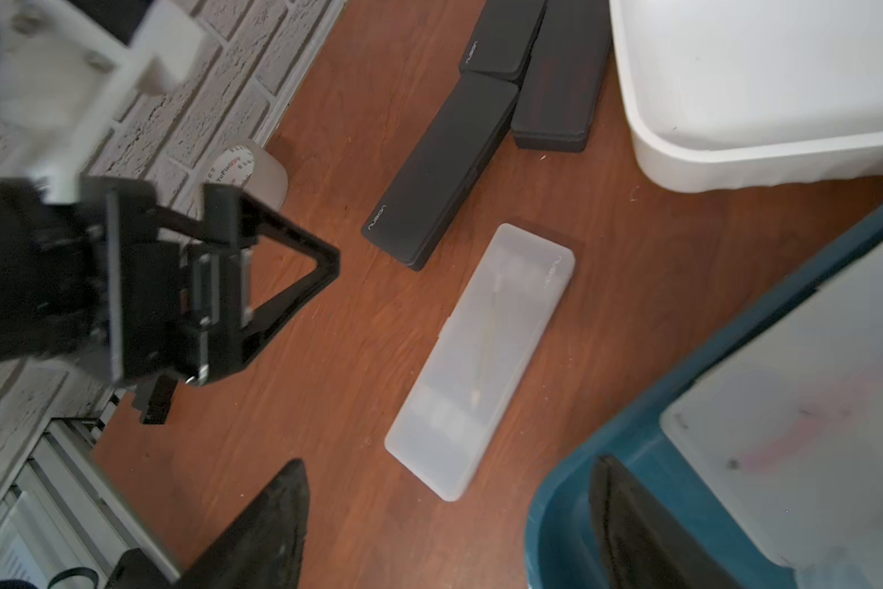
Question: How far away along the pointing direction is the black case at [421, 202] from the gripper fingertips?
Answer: 28.6 centimetres

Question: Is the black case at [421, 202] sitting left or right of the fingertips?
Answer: left

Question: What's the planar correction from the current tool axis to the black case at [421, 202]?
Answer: left by 3.4 centimetres and down by 2.5 centimetres

